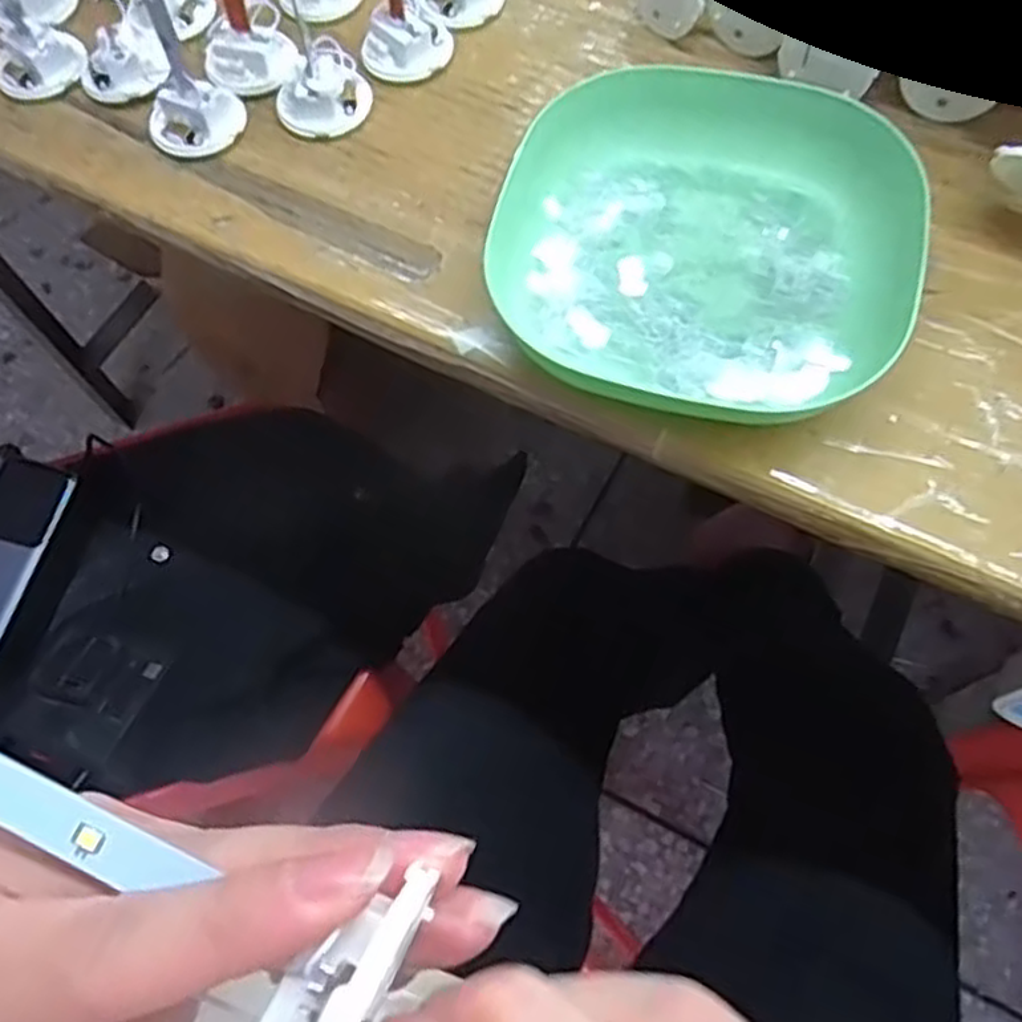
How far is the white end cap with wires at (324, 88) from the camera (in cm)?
35.2
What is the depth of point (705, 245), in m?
0.300
